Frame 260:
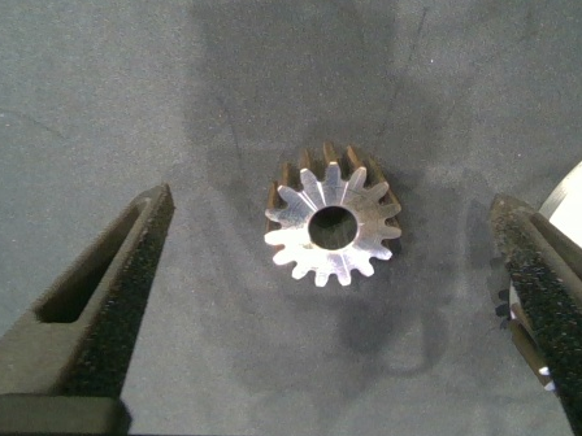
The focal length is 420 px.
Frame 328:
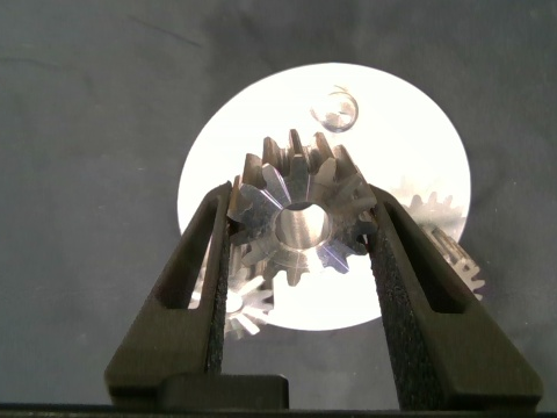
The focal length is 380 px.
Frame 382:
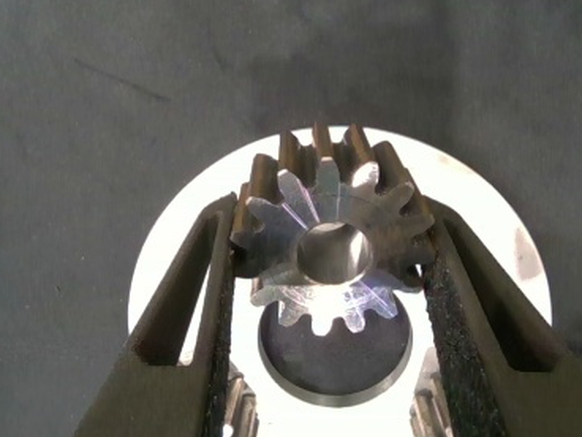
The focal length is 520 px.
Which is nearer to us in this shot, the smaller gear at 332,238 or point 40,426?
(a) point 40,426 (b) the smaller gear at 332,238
(b) the smaller gear at 332,238
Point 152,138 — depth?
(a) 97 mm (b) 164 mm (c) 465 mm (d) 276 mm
(b) 164 mm
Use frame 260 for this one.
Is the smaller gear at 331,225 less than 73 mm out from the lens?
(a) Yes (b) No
(b) No
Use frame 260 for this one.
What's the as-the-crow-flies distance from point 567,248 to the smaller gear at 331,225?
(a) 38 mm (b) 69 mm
(b) 69 mm
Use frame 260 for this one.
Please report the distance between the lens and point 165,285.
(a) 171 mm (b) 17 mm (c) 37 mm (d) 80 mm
(a) 171 mm
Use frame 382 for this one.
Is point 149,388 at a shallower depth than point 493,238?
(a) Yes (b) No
(a) Yes
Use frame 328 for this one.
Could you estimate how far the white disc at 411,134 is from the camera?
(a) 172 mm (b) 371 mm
(a) 172 mm
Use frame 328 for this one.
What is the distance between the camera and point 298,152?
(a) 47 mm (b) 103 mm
(b) 103 mm
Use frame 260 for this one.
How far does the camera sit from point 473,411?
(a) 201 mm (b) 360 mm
(a) 201 mm
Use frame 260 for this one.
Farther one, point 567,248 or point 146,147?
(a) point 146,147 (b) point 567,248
(a) point 146,147
